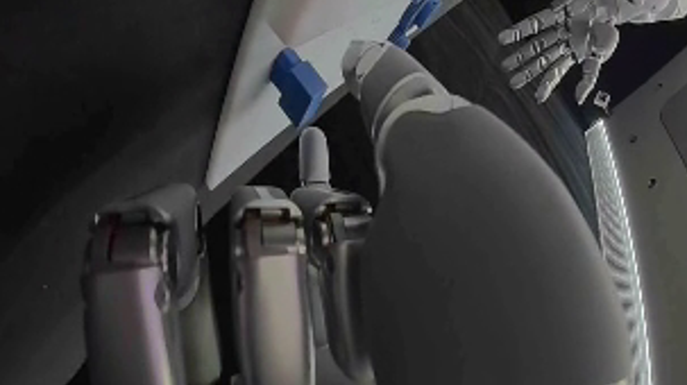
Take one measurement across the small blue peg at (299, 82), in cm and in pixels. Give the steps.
Physical span ~ 2.2 cm
Edge pixels: (280, 102), (313, 69)
Span in the image = sqrt((313 - 280)**2 + (102 - 69)**2) = 47 px
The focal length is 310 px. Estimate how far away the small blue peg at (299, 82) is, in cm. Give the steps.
Depth = focal length * physical span / span in the image = 310 * 2.2 / 47 = 14.5 cm
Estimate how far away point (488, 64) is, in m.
1.652
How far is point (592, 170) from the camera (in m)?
2.410
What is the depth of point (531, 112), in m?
1.866
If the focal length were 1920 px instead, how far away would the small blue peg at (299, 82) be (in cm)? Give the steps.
Depth = focal length * physical span / span in the image = 1920 * 2.2 / 47 = 89.9 cm
